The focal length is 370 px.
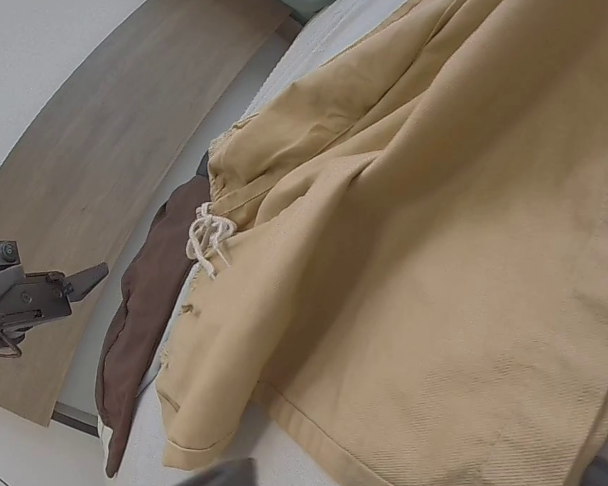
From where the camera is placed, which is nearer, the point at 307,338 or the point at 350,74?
the point at 307,338

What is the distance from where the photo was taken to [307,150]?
269mm

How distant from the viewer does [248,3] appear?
122.6 centimetres

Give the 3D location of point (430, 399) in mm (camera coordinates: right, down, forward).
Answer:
(34, 44, 92)

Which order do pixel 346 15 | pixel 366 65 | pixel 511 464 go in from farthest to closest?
pixel 346 15 → pixel 366 65 → pixel 511 464

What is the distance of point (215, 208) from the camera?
0.393 meters

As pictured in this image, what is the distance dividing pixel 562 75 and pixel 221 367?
177 mm

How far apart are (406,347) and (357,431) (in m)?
0.032

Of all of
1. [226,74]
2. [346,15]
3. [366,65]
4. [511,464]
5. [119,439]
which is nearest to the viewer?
[511,464]

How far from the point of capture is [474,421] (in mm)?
78

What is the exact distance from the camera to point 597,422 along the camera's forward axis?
5.4 centimetres

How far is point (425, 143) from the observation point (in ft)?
0.396

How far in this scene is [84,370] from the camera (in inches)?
33.76

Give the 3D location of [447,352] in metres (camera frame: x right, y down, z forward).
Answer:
(0.040, 0.031, 0.096)

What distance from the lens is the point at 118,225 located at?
94.4cm

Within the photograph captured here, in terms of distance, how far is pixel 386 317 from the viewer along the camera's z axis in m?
0.127

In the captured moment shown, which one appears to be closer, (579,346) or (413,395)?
(579,346)

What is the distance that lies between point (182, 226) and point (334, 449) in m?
0.452

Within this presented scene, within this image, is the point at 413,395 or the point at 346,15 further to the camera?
the point at 346,15

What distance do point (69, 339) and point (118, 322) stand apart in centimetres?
40.1

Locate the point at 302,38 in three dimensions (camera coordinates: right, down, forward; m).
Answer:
(-0.029, -0.610, 1.051)

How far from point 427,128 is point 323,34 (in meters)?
0.737
